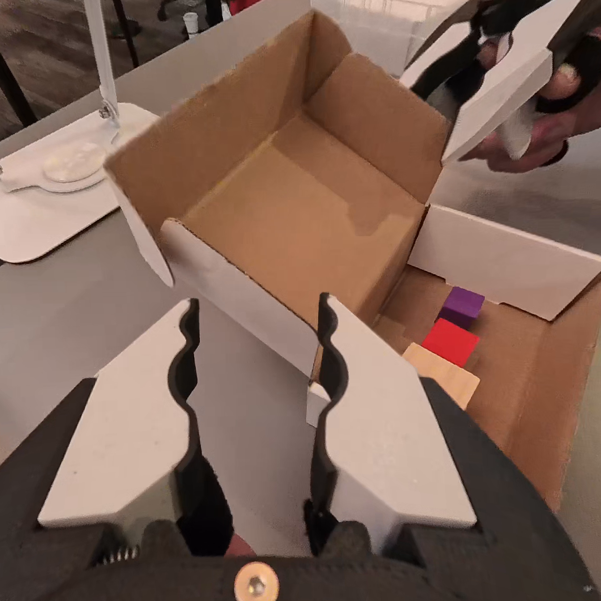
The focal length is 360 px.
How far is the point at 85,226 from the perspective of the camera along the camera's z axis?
1.012 feet

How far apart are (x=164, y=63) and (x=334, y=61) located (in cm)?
39.8

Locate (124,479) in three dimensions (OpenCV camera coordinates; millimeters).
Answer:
(-33, 34, 60)

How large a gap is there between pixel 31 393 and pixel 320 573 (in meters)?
0.250

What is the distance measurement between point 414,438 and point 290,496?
0.141m

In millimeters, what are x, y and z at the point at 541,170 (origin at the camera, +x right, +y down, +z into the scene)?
(211, -112, 368)

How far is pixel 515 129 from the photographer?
231mm

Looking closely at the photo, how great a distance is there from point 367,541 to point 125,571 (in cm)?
3.7

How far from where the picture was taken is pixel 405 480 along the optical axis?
0.219 feet

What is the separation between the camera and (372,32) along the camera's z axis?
0.435 meters

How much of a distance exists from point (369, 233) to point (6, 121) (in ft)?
8.265

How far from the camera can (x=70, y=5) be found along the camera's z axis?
115.63 inches

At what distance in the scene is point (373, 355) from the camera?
101mm

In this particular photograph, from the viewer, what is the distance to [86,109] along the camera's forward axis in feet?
1.433

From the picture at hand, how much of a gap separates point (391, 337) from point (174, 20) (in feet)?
10.849

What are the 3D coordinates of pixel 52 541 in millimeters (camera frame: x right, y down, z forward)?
(-40, 39, 50)

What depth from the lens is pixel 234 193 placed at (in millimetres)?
204

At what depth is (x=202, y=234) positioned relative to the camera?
0.187 m
